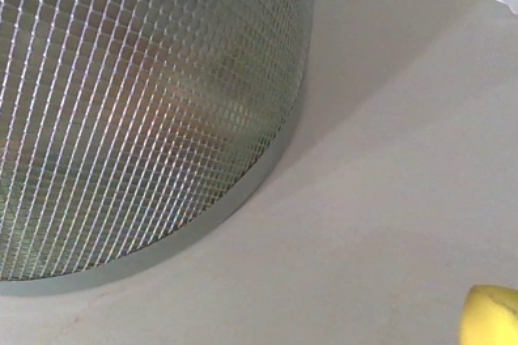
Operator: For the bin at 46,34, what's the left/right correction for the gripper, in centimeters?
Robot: Looks like 3.1cm left.
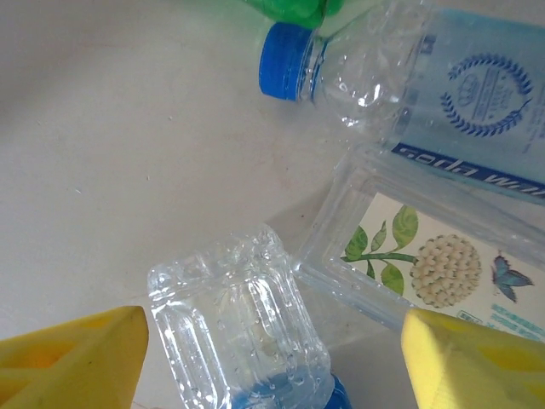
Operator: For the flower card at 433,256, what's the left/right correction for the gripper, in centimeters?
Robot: Looks like 5.2cm right.
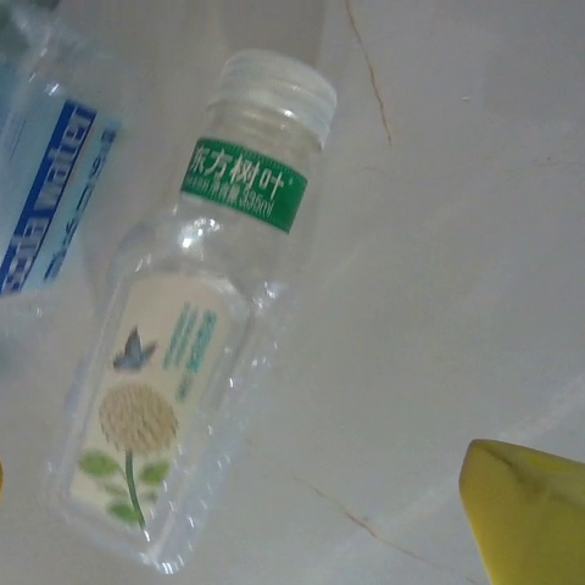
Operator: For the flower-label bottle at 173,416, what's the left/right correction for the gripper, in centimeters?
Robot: Looks like 1.7cm left.
